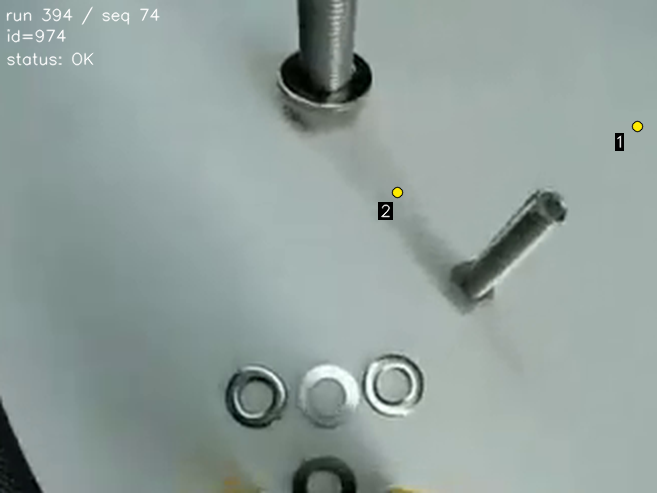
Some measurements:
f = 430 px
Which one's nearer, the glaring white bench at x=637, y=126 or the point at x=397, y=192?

point at x=397, y=192

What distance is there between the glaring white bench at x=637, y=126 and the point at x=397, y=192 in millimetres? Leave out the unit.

156

